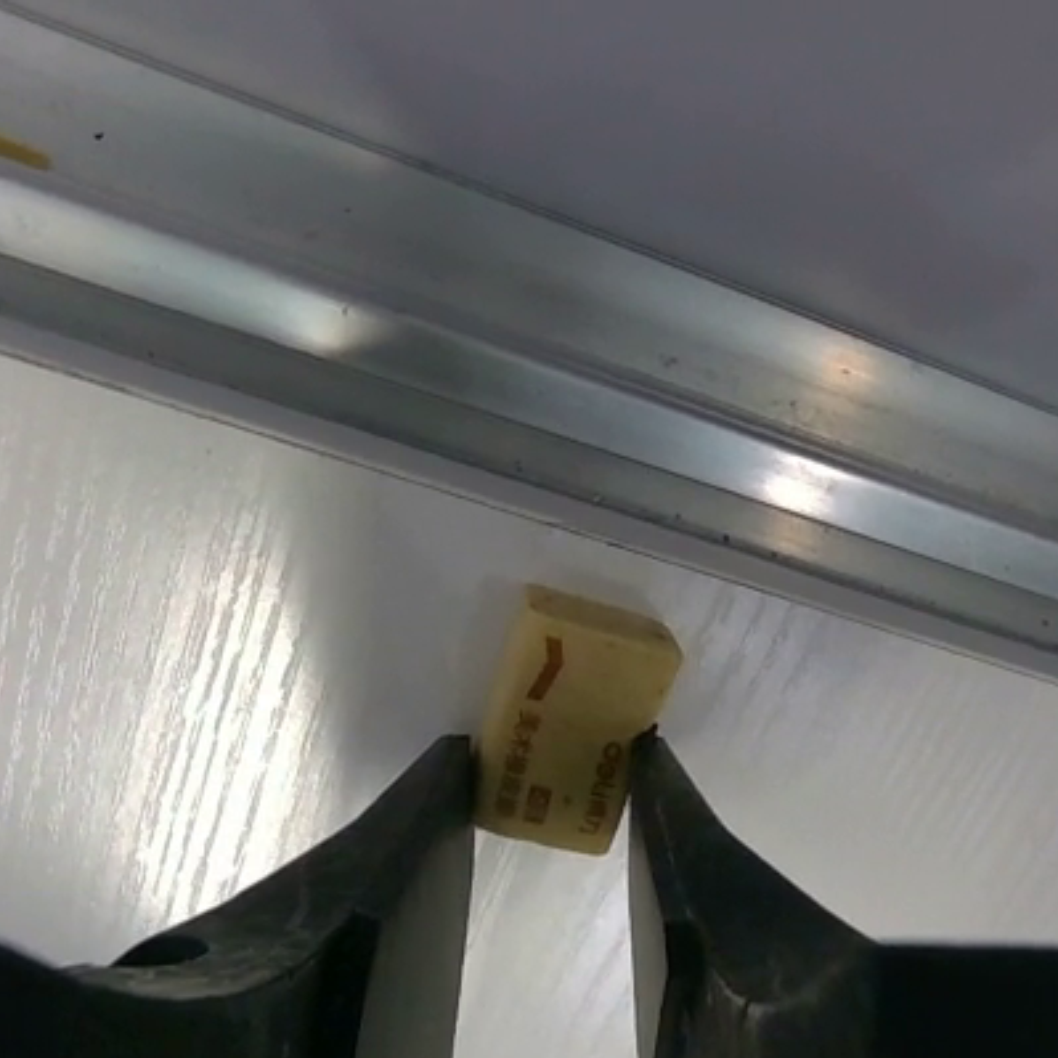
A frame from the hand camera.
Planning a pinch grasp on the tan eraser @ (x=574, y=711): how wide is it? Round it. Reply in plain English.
The tan eraser @ (x=574, y=711) has a width of 2 cm.

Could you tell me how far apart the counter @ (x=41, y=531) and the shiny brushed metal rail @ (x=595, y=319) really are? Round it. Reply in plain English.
The segment joining the counter @ (x=41, y=531) and the shiny brushed metal rail @ (x=595, y=319) has a length of 9 cm.

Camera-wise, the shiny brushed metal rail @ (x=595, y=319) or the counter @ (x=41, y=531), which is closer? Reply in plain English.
Measured from the camera, the closer of the shiny brushed metal rail @ (x=595, y=319) and the counter @ (x=41, y=531) is the counter.

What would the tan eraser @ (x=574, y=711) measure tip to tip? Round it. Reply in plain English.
At its longest, the tan eraser @ (x=574, y=711) measures roughly 3 cm.

